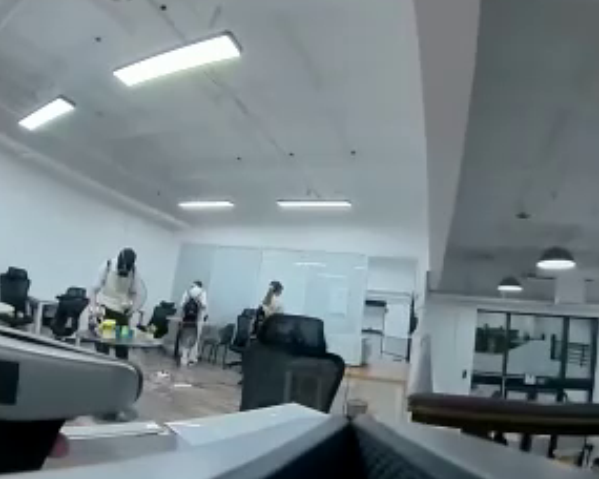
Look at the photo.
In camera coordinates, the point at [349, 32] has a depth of two hundred fifty-nine centimetres.
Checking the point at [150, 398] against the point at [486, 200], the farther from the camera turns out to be the point at [486, 200].
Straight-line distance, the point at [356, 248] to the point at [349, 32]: three hundred fifty-six centimetres.
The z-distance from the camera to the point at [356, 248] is five hundred forty-four centimetres.
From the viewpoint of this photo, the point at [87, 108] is four hundred twenty-one centimetres away.
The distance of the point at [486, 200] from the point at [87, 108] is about six hundred five centimetres.
